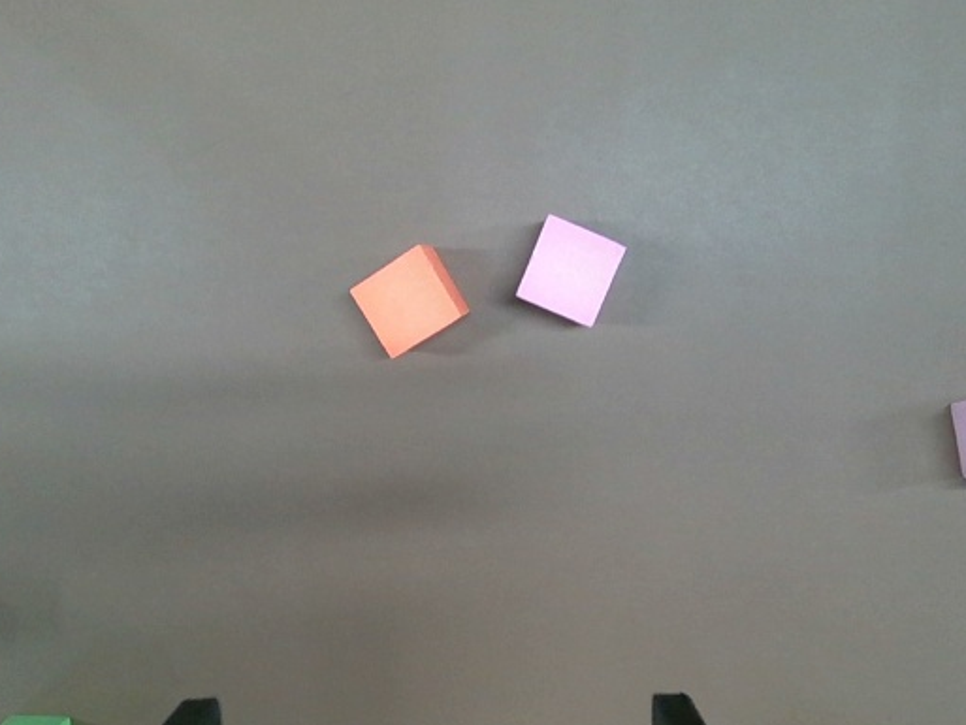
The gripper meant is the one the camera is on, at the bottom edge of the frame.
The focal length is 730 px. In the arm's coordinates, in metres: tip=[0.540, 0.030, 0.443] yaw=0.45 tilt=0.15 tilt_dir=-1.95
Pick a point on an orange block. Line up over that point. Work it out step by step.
Orange block: at (411, 300)
Going straight down, the gripper lands at: (531, 395)
Offset right in the picture ≈ -0.085 m
Offset up in the picture ≈ 0.078 m
Picture right, in the arm's axes = (cos(yaw), sin(yaw)) = (cos(0.45), sin(0.45)) = (0.900, 0.435)
Picture up, in the arm's axes = (-sin(yaw), cos(yaw)) = (-0.435, 0.900)
Move = offset right × picture right + offset up × picture up = -0.085 × (0.900, 0.435) + 0.078 × (-0.435, 0.900) = (-0.110, 0.033) m
Goal = tip + move = (0.540, 0.030) + (-0.110, 0.033) = (0.430, 0.063) m
Distance to move = √((-0.110)² + 0.033²) = 0.115 m
Lined up before moving (within 0.02 m)? 0.115 ≥ 0.02, so no
